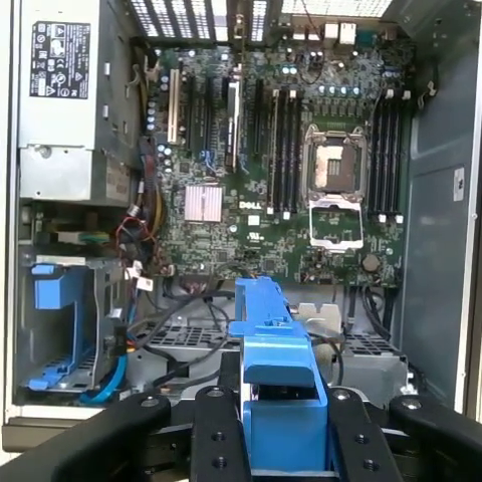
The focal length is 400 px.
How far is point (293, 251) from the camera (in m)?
0.498
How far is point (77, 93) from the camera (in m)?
0.343
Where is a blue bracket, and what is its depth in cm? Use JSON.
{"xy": [285, 431], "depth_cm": 10.6}
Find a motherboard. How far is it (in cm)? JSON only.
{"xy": [280, 141], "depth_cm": 48.7}
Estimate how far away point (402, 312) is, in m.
0.498
